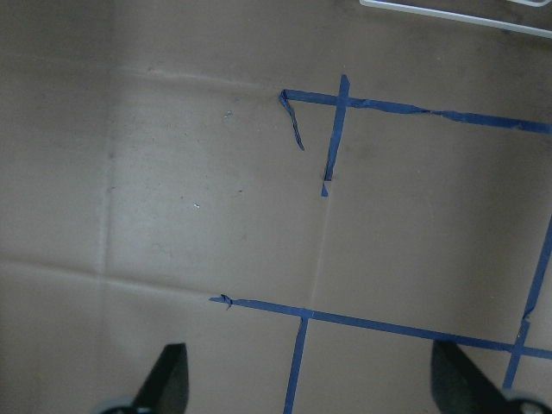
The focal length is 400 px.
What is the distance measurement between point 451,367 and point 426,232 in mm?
323

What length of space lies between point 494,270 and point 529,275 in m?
0.04

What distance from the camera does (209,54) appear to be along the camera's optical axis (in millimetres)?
421

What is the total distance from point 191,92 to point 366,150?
197 millimetres

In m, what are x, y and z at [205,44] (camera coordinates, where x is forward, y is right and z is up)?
(0.420, -0.075, 0.170)

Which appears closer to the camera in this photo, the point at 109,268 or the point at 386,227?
the point at 386,227

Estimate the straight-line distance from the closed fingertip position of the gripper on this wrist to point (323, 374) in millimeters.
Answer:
348

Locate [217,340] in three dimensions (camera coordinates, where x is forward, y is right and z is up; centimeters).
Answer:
(48.1, -7.2, -16.0)

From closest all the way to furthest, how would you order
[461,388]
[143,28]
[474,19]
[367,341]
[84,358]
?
[461,388]
[474,19]
[143,28]
[367,341]
[84,358]

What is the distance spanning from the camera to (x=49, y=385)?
0.52 metres

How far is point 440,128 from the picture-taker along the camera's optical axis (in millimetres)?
412

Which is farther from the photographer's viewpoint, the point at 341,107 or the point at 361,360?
the point at 361,360

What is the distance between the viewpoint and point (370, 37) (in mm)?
403

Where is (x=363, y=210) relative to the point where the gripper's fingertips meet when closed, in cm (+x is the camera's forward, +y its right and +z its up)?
(27.5, 8.1, 5.3)

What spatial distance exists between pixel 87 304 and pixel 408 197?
398mm

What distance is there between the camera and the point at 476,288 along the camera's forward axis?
17.28 inches

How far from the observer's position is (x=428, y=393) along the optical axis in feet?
1.53

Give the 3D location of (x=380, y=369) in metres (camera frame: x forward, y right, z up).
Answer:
(0.467, 0.120, -0.189)

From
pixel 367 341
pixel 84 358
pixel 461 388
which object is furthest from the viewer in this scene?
pixel 84 358

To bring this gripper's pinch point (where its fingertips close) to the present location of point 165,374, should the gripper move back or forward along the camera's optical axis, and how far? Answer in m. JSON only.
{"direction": "back", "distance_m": 0.037}

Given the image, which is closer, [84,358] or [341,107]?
[341,107]

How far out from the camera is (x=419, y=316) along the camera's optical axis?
451 millimetres

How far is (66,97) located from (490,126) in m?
0.45

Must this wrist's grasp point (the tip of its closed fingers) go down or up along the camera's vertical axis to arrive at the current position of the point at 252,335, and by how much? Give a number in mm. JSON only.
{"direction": "down", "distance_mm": 95}

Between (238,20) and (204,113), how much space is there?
0.10 metres

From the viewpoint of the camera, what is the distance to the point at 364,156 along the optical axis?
0.42 metres

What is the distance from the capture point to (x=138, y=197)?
1.500 feet
